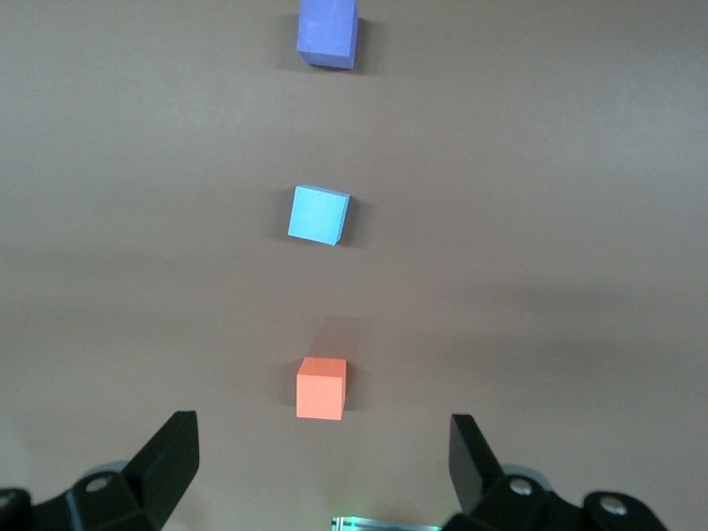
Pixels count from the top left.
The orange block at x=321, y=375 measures 6.5 centimetres across.
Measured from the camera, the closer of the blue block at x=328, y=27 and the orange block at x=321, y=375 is the blue block.
